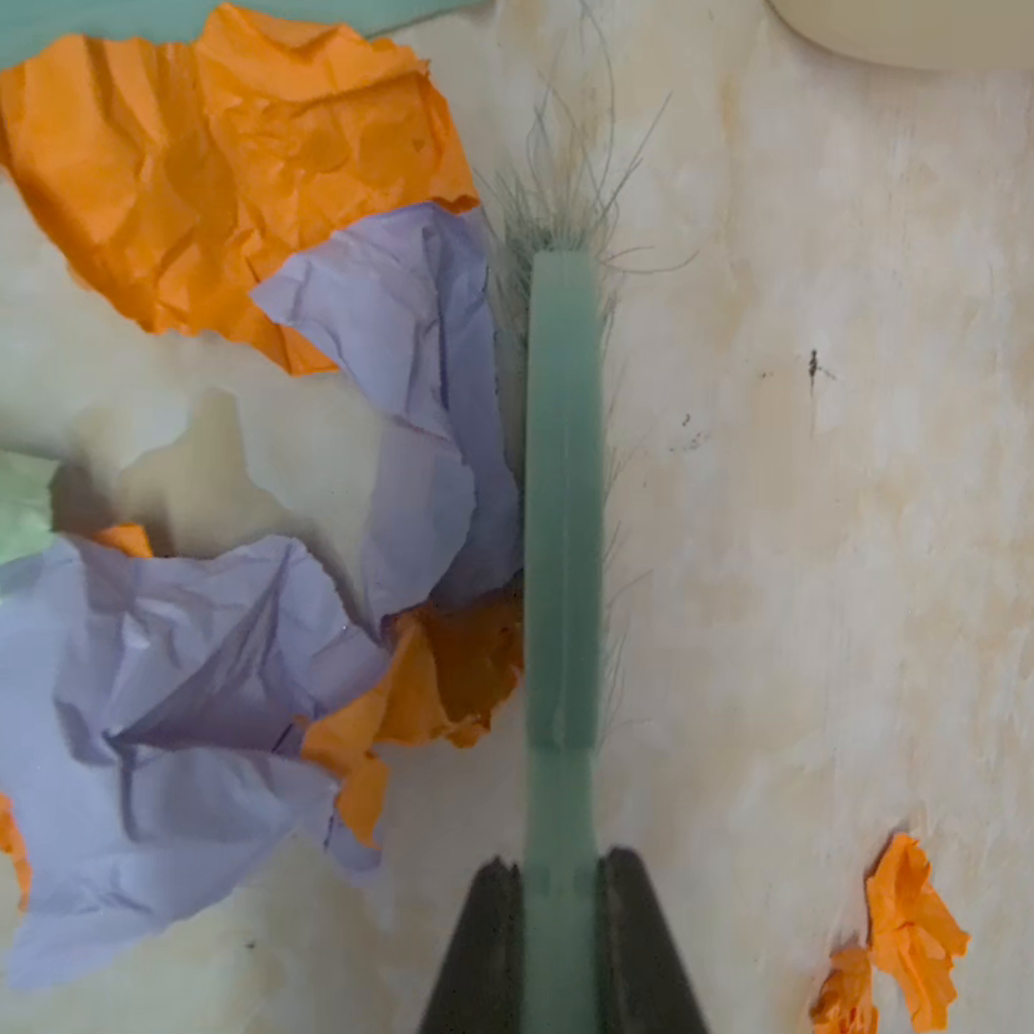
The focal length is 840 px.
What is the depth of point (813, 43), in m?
0.252
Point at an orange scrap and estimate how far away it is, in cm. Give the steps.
Pixel: (913, 934)
Edge pixels: (876, 865), (949, 1003)
Size in the image = √((949 − 876)² + (1003 − 865)²) = 156 px
Actual size ≈ 6.3 cm
Distance from the camera = focal length × actual size / size in the image = 840 × 6.3 / 156 = 33.9 cm
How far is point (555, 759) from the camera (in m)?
0.092
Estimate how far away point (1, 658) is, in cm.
13.0
